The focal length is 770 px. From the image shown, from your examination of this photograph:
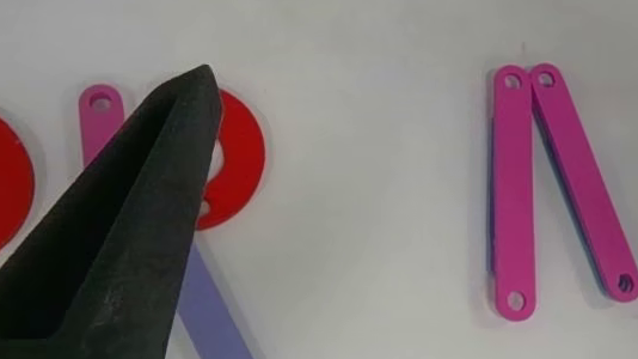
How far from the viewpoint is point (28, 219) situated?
345 millimetres

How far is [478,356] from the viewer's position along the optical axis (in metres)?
0.356

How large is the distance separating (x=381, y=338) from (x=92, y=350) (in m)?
0.280

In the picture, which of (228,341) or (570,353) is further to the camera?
(570,353)

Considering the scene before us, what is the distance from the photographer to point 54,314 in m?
0.087

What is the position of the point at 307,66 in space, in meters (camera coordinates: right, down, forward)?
(-0.004, -0.056, 0.383)

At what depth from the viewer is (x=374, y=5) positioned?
15.67 inches

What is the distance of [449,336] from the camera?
35.7 cm

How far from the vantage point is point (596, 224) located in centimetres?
37.2

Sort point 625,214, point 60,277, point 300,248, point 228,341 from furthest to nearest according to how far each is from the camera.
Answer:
point 625,214 > point 300,248 > point 228,341 > point 60,277

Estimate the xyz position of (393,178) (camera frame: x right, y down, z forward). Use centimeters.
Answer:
(3.7, 0.0, 37.4)

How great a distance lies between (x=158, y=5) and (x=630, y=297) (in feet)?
0.883

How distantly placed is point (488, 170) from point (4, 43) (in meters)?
0.229

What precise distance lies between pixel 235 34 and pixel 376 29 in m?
0.071

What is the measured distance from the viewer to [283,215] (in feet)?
1.185

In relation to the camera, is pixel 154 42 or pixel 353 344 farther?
pixel 154 42

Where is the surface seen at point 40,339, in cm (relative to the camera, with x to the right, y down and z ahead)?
(-2.6, 1.5, 8.1)

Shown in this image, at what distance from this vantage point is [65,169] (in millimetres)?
353

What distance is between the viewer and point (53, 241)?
91 millimetres

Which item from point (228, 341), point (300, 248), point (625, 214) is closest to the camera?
point (228, 341)

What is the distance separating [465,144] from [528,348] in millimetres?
104

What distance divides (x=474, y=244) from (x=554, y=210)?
1.90 inches
